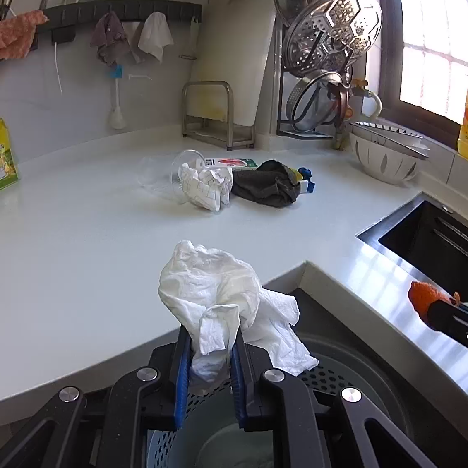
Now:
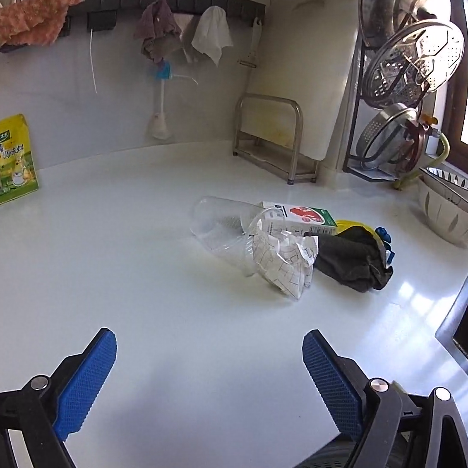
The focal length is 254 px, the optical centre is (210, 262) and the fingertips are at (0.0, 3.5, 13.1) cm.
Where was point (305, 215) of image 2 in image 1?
[230, 162]
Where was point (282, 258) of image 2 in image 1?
[198, 180]
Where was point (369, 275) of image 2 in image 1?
[278, 190]
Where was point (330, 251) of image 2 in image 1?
[246, 180]
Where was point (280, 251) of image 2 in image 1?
[199, 178]
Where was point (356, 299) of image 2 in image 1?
[272, 212]
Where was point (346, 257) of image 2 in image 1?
[260, 182]
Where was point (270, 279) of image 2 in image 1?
[194, 201]
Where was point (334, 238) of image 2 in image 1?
[251, 171]
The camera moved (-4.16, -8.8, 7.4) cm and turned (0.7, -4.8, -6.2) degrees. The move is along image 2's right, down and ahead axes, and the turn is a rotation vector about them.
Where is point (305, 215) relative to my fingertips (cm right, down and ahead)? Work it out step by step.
Same point in image 1: (230, 162)
Lens distortion: too large to triangulate
Estimated depth ≈ 31.1 cm
Right of the camera ≈ 12.4 cm
Down from the camera ≈ -6.1 cm
Offset = (right, down, depth) - fingertips = (12.4, -6.1, 31.1) - (0.0, 3.5, 13.1) = (12.4, -9.6, 18.0) cm
Between the fingers? no
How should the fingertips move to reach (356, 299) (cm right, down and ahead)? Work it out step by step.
Same point in image 1: (272, 212)
Lens distortion: too large to triangulate
Estimated depth ≈ 23.1 cm
Right of the camera ≈ 15.2 cm
Down from the camera ≈ 3.9 cm
Offset = (right, down, depth) - fingertips = (15.2, 3.9, 23.1) - (0.0, 3.5, 13.1) = (15.2, 0.4, 10.0) cm
Between the fingers? no
